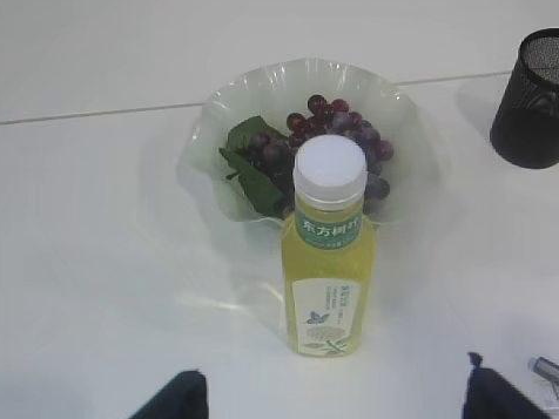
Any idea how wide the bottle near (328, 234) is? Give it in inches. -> Approx. 2.3 inches
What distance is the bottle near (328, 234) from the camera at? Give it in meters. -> Approx. 0.335 meters
